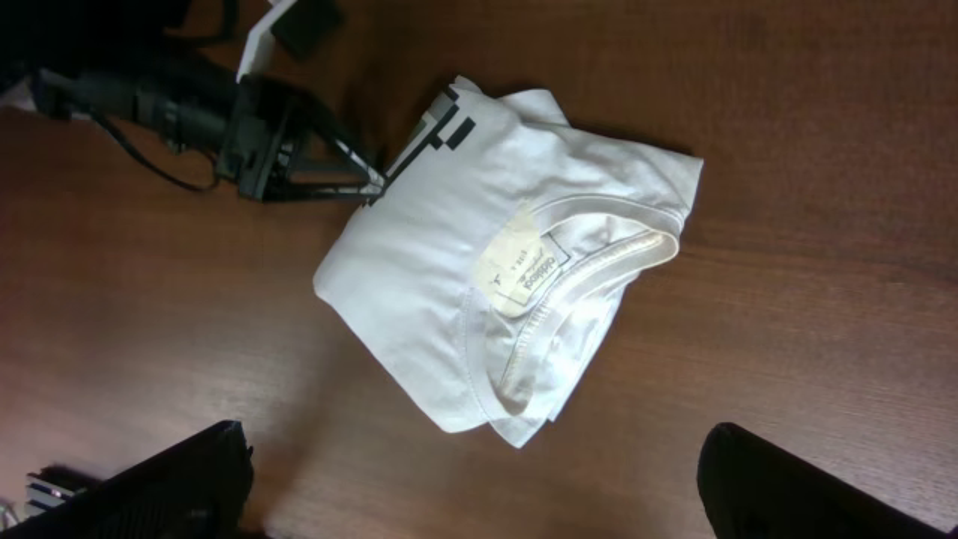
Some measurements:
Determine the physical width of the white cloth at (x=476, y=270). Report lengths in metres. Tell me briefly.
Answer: The white cloth at (x=476, y=270): about 0.195m.
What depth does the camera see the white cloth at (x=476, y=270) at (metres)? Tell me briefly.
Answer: Roughly 0.352m.
